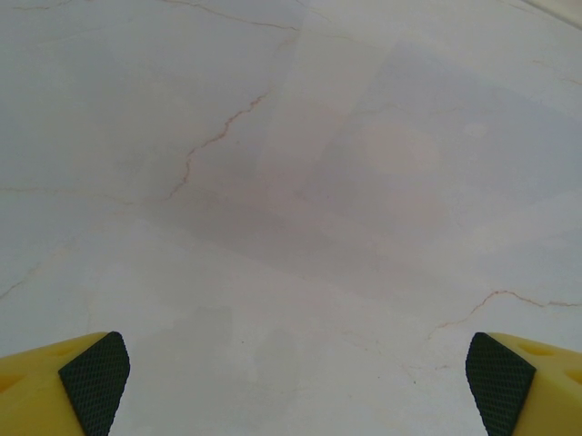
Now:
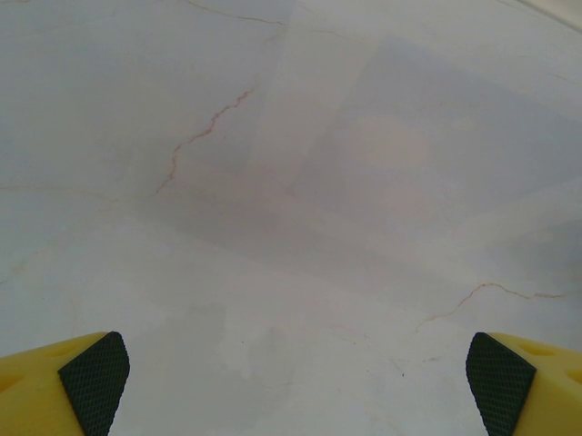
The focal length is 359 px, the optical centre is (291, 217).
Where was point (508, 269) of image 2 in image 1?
[522, 276]
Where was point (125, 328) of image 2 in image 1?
[137, 330]
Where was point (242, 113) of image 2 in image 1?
[255, 117]
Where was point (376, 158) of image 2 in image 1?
[388, 163]
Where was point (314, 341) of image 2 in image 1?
[325, 347]
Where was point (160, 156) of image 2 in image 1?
[174, 160]
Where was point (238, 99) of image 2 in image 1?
[251, 104]
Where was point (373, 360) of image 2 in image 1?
[384, 366]
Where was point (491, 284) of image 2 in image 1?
[504, 292]
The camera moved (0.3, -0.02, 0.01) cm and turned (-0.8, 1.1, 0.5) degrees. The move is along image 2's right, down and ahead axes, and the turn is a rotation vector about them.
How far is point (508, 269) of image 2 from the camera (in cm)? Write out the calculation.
Match in image 1: (522, 276)
Lens distortion: small
Corrected for the turn = (522, 276) rotated by (0.8, -1.1, -0.5) degrees = (512, 268)
Parallax in x = 512 - 508 = 4 px, too small to triangulate
Depth ≈ 25.2 cm
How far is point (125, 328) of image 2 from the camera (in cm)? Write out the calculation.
Match in image 1: (137, 330)
Lens distortion: small
Corrected for the turn = (137, 330) rotated by (0.8, -1.1, -0.5) degrees = (130, 327)
Parallax in x = 130 - 125 = 5 px, too small to triangulate
Depth ≈ 18.3 cm
